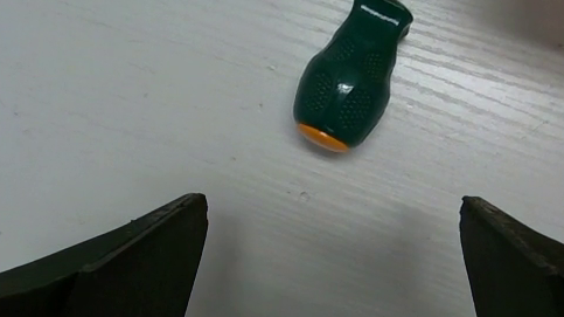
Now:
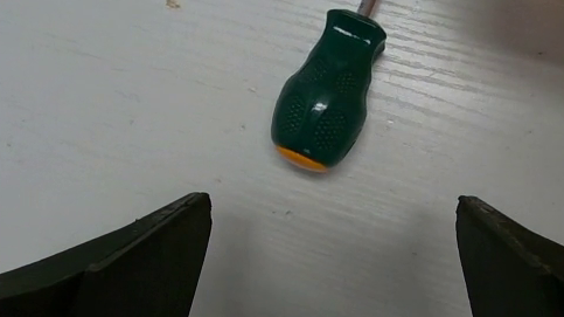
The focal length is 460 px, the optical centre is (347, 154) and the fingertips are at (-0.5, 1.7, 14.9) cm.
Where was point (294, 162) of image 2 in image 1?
[316, 141]
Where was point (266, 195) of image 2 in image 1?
[283, 175]
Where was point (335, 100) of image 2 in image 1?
[362, 79]
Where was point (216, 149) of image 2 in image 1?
[233, 126]
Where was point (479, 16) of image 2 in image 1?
[501, 6]
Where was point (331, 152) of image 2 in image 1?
[355, 132]
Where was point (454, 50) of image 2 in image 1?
[476, 38]
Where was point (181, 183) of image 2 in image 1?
[195, 160]
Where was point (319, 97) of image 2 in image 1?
[346, 76]
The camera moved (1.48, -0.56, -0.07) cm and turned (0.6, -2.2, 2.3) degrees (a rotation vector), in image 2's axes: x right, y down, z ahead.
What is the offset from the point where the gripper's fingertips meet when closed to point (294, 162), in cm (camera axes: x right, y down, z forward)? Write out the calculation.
Match in image 1: (316, 141)
Lens distortion: small
With the camera's turn undone = (316, 141) rotated by (-0.6, 2.2, -2.3) degrees = (333, 147)
Shift in x = 333 - 294 = 39 px
Pixels from centre = 333 - 347 = -14 px
Depth = (focal length * move right - pixels from centre * move ahead) / shift = (460 * 1.48 - (-14) * (-0.07)) / 39 = (680.8 - 0.98) / 39 = 679.82 / 39 = 17.4 cm
Right of the camera = (x - centre x) * depth / focal length = (294 - 347) * 17.4 / 460 = -2.0 cm
Down from the camera = (y - centre y) * depth / focal length = (162 - 154) * 17.4 / 460 = 0.3 cm
Offset = (right, down, depth) - fingertips = (-2.0, 0.3, 17.4) - (-0.5, 1.7, 14.9) = (-1.5, -1.4, 2.5) cm
Would closing now pinch that exact spot? no
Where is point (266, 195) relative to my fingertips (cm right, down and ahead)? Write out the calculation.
Match in image 1: (283, 175)
Lens distortion: small
With the camera's turn undone = (283, 175) rotated by (-0.6, 2.2, -2.3) degrees = (302, 182)
Shift in x = 302 - 266 = 36 px
Pixels from centre = 302 - 347 = -45 px
Depth = (focal length * move right - pixels from centre * move ahead) / shift = (460 * 1.48 - (-45) * (-0.07)) / 36 = (680.8 - 3.15) / 36 = 677.65 / 36 = 18.8 cm
Right of the camera = (x - centre x) * depth / focal length = (266 - 347) * 18.8 / 460 = -3.3 cm
Down from the camera = (y - centre y) * depth / focal length = (195 - 154) * 18.8 / 460 = 1.7 cm
Offset = (right, down, depth) - fingertips = (-3.3, 1.7, 18.8) - (-0.5, 1.7, 14.9) = (-2.8, 0.0, 3.9) cm
Would closing now pinch that exact spot? no
